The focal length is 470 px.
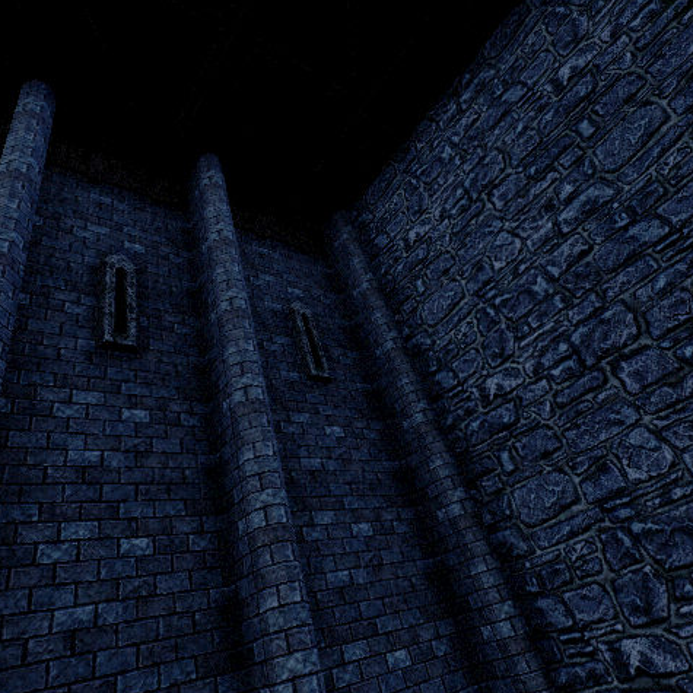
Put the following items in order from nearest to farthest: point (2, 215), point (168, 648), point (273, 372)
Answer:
point (168, 648)
point (2, 215)
point (273, 372)

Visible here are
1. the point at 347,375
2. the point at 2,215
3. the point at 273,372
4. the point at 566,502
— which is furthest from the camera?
the point at 347,375

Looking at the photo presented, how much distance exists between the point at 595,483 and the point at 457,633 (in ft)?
9.20

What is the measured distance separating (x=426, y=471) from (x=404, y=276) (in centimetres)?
368

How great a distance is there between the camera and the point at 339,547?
21.1 ft

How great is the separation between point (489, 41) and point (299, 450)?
8.05 meters

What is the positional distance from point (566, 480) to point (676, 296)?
2.62 m

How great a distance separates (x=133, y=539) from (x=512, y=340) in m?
5.75

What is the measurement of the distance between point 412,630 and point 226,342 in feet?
14.6

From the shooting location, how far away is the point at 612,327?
20.9ft

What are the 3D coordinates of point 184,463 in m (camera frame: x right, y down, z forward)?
(-2.00, 1.41, 5.66)

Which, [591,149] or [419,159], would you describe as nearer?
[591,149]

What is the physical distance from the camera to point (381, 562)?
6746mm

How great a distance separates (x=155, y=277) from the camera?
704 centimetres

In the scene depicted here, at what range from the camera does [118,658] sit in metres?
4.23

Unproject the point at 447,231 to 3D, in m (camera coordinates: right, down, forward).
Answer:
(1.80, -2.14, 8.62)

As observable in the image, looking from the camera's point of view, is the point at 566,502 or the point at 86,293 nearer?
the point at 86,293

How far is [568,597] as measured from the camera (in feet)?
20.8

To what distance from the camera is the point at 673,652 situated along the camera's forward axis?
217 inches

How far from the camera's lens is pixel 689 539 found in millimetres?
5536

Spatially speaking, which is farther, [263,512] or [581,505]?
[581,505]

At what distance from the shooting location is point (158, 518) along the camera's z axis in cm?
510

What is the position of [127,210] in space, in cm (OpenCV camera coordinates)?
(-375, -233, 749)
